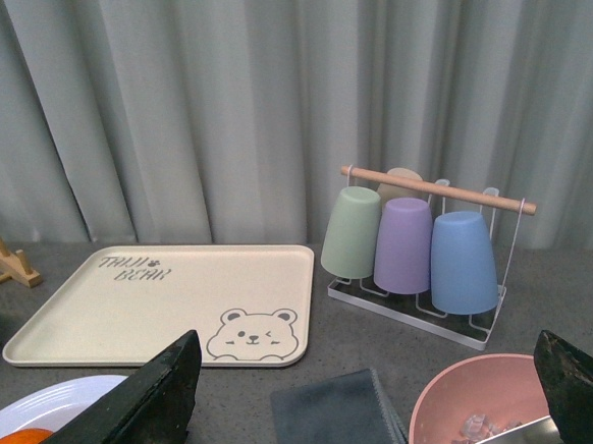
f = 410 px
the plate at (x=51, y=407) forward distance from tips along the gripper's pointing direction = 19.7 centimetres
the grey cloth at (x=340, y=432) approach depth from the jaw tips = 17.8 centimetres
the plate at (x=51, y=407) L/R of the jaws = Left
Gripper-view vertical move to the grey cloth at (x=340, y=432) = Down
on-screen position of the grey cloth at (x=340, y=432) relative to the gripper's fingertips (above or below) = Below
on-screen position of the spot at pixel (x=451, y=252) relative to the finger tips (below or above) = Above
